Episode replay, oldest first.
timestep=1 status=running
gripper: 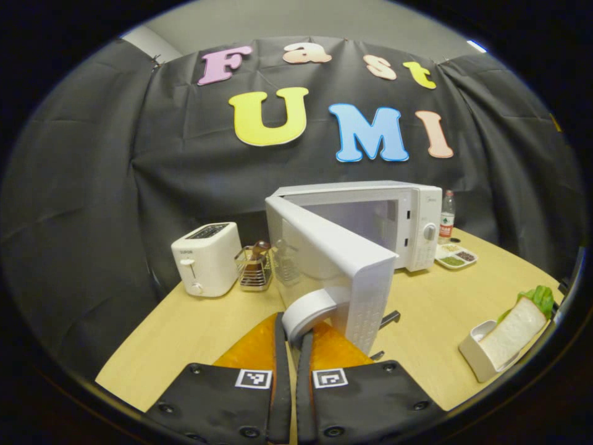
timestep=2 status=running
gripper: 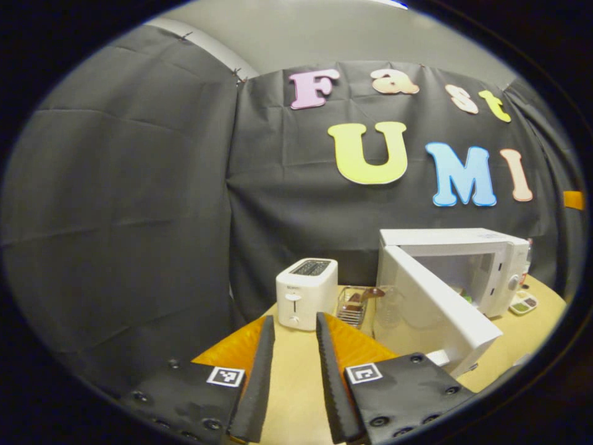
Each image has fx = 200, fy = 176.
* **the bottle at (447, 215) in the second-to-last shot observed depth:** 23.2 in
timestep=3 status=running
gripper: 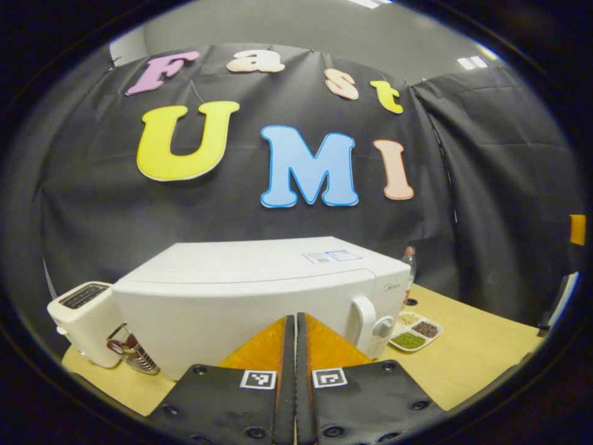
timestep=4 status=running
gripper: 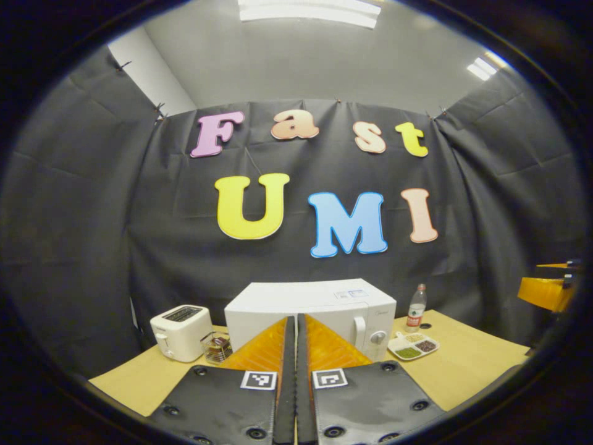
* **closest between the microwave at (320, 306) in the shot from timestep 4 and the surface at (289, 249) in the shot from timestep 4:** the microwave at (320, 306) in the shot from timestep 4
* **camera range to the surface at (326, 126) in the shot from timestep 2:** 31.2 in
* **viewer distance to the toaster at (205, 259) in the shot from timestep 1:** 17.2 in
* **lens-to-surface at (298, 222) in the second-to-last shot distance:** 24.4 in
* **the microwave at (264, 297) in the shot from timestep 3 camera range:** 7.6 in
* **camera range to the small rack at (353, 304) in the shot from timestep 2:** 18.1 in
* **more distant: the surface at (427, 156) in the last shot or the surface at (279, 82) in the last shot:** the surface at (279, 82) in the last shot
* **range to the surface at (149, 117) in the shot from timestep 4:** 33.4 in
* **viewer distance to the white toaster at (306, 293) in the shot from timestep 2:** 17.7 in
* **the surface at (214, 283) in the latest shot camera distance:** 29.8 in
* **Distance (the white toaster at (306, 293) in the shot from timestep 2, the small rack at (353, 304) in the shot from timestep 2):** 5.3 in
